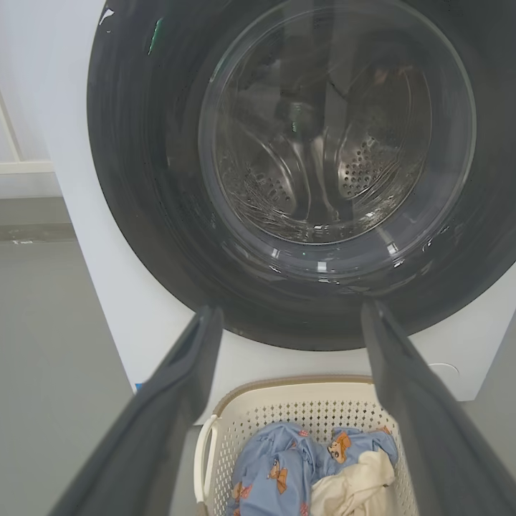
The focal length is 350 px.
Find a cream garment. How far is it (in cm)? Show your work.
Position in the image: (351, 493)
Edges: (317, 482), (391, 482)
Apparent size = 391 - 317 = 74 px
Real size: about 10.1 cm
Distance = focal length * real size / apparent size = 350 * 10.1 / 74 = 47.8 cm
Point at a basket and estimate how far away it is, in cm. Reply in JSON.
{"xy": [322, 402], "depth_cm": 54.7}
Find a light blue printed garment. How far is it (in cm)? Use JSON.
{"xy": [284, 461], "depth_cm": 47.5}
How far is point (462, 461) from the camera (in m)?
0.061
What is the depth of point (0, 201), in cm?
122.5
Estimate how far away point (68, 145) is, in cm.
34.5
